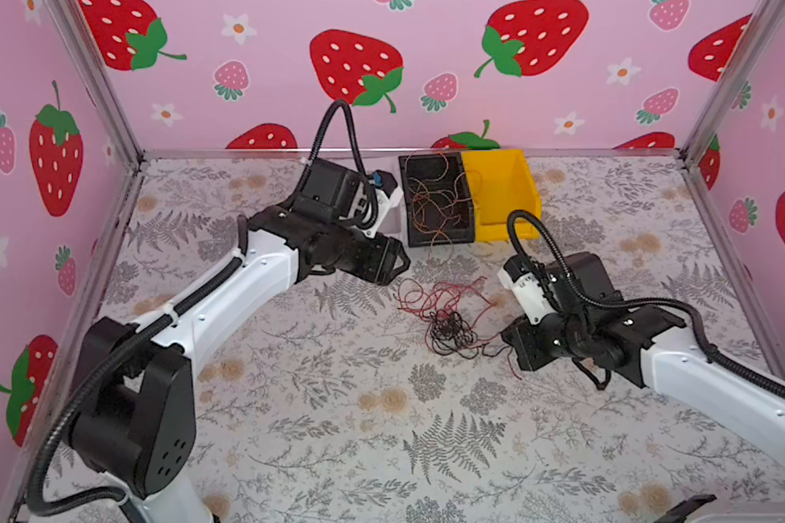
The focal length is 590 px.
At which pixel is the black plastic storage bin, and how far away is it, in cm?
(453, 193), 109.8 cm
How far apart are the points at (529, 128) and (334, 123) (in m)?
0.636
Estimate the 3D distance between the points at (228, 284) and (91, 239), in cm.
71.8
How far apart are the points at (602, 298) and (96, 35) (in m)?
0.946
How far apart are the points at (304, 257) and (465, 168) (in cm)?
54.7
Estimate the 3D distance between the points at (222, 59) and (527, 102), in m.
0.598
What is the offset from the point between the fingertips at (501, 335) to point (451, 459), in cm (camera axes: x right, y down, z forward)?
-7.7, 17.4, -2.5
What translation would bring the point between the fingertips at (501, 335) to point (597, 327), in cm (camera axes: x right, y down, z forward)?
6.9, -5.1, -20.3
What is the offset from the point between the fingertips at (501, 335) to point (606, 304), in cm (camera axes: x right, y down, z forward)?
8.1, -7.7, -19.6
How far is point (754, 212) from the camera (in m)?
1.074
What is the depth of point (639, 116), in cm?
120.8
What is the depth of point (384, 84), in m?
1.150
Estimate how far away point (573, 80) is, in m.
1.134
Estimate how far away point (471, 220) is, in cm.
105.5
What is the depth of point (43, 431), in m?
0.913
